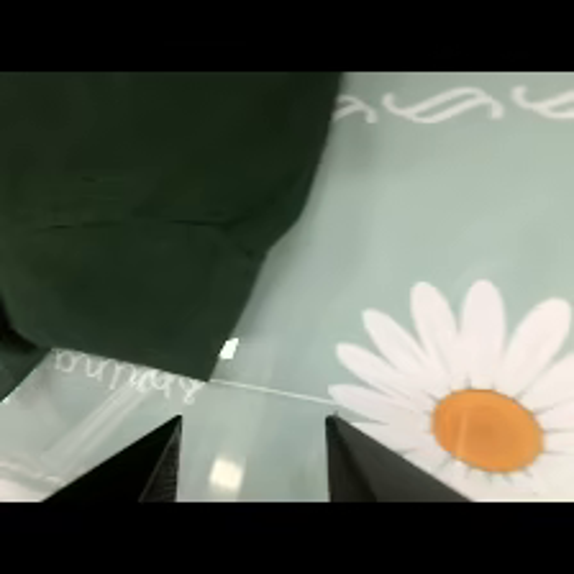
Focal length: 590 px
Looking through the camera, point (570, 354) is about 20.3cm away.
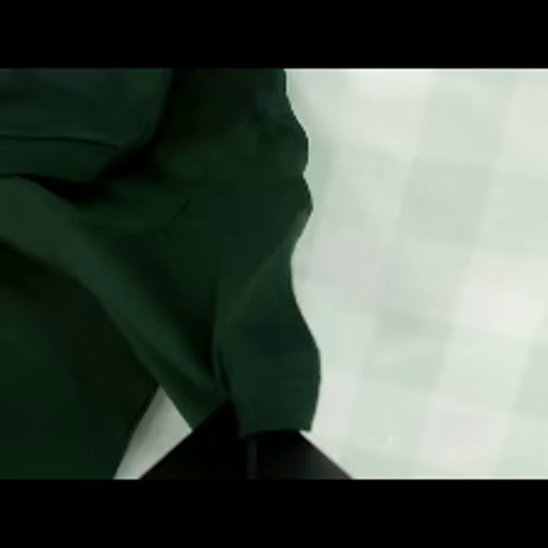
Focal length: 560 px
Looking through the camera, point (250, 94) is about 29.4cm away.
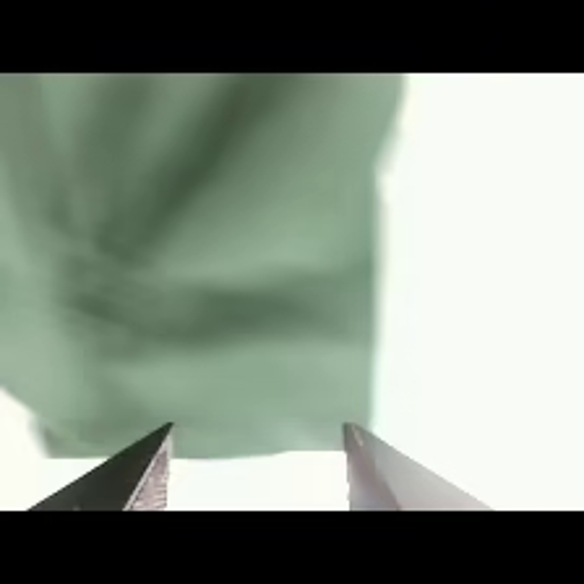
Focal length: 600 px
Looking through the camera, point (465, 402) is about 30.4cm away.
